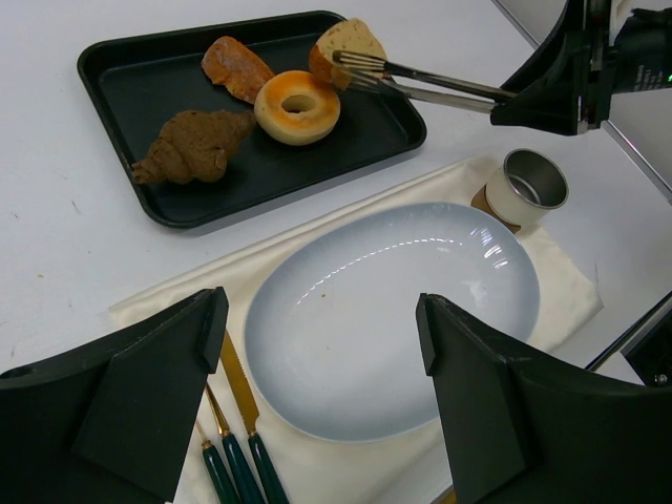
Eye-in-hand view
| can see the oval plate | Yes |
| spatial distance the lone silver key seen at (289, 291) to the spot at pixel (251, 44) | No lone silver key visible |
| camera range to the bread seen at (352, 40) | 0.437 m |
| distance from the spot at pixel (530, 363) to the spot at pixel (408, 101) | 0.490 m |
